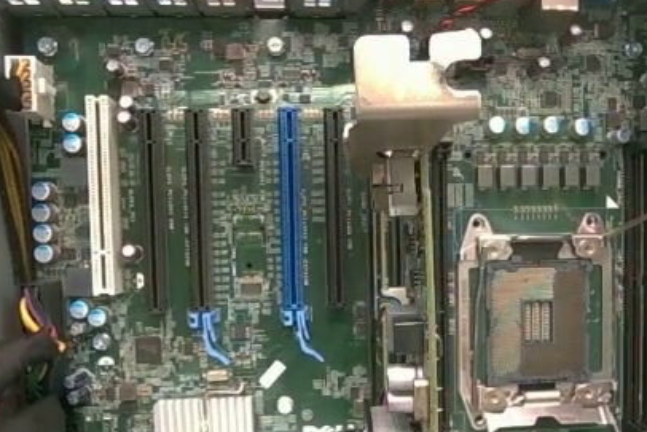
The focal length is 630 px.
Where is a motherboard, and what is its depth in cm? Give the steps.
Pixel: (244, 284)
Edge pixels: (44, 278), (624, 261)
Apparent size = √((624 - 44)² + (278 - 261)²) = 580 px
True size ≈ 27.0 cm
Distance = focal length · true size / apparent size = 630 · 27.0 / 580 = 29.3 cm
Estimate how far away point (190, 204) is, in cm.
28.1
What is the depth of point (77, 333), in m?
0.276
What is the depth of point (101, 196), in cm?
26.8
